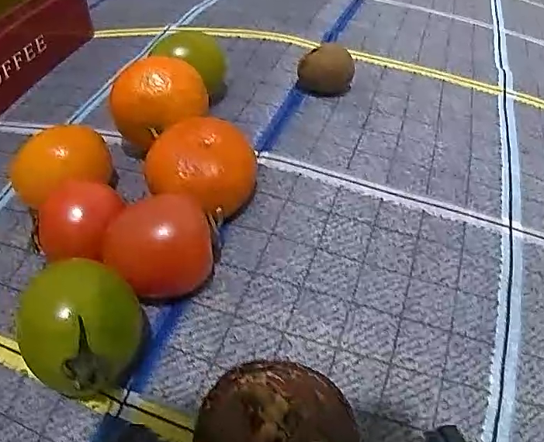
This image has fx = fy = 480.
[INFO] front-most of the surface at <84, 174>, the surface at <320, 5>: the surface at <84, 174>
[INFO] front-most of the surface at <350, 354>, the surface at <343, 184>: the surface at <350, 354>
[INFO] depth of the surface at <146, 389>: 0.128 m
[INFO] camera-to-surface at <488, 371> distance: 0.127 m
